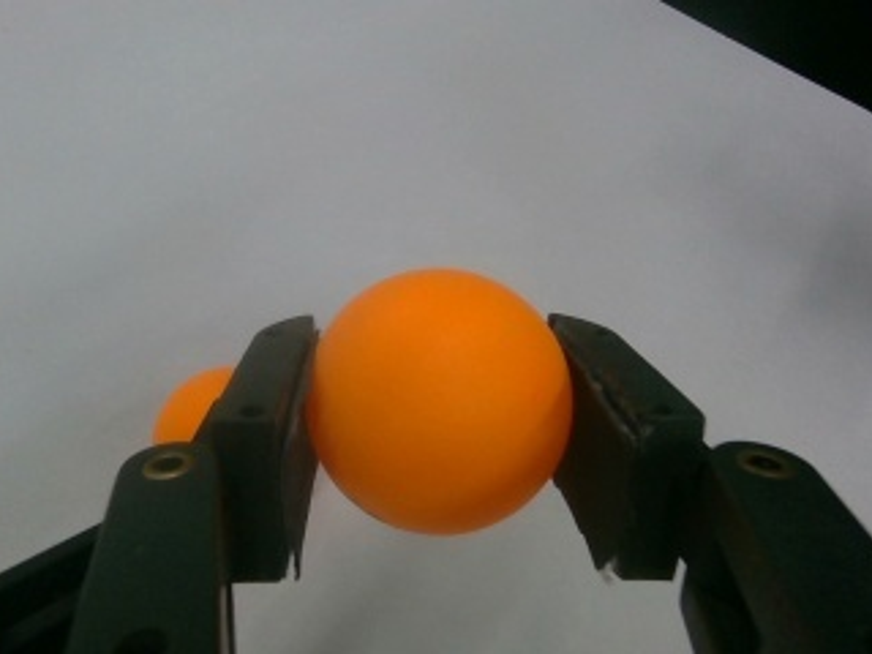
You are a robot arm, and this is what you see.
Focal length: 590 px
How much distance separates the camera from the small smooth orange plastic ball at (440,396)? 2.7 inches
Quick check: width of the small smooth orange plastic ball at (440,396)? 1.3 inches
